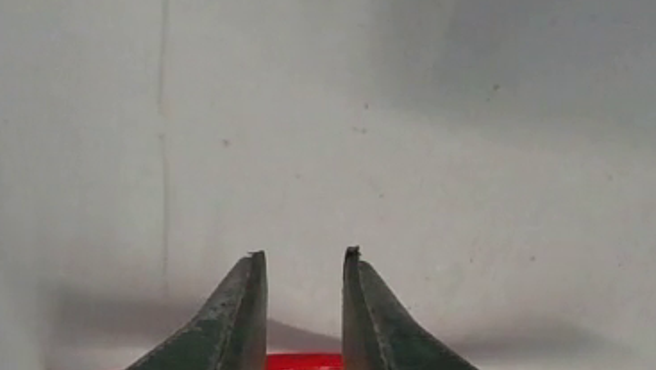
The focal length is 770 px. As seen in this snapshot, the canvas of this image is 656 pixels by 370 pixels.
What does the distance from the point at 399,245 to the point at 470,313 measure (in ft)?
0.076

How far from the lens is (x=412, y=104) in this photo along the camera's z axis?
17.2cm

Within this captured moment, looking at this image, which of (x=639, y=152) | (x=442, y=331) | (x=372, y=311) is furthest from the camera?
(x=442, y=331)

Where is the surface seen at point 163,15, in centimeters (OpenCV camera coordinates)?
(-4.0, -4.1, 18.5)

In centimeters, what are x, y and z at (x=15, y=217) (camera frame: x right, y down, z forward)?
(-8.9, 0.9, 21.8)

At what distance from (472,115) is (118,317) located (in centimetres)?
11.5

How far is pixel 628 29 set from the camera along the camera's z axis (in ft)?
0.506

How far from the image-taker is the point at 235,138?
0.189 meters

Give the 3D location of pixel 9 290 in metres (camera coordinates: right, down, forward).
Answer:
(-0.095, 0.031, 0.227)

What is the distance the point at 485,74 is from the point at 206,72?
0.217 feet

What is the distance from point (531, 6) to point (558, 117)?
24 mm

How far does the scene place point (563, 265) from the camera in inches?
6.77

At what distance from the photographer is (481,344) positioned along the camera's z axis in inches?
7.22

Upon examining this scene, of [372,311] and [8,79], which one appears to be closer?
[372,311]

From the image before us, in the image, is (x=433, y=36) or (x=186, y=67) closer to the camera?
(x=433, y=36)

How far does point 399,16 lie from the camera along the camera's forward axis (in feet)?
0.550

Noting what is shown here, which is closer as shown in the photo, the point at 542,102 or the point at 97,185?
the point at 542,102

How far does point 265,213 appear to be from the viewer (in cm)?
19.2

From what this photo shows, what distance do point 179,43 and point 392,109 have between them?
5.4 cm

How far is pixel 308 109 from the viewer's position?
18.0cm

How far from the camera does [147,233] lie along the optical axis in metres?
0.205

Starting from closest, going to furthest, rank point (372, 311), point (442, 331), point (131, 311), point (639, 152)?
point (372, 311), point (639, 152), point (442, 331), point (131, 311)

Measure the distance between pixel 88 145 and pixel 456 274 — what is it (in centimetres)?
10.1
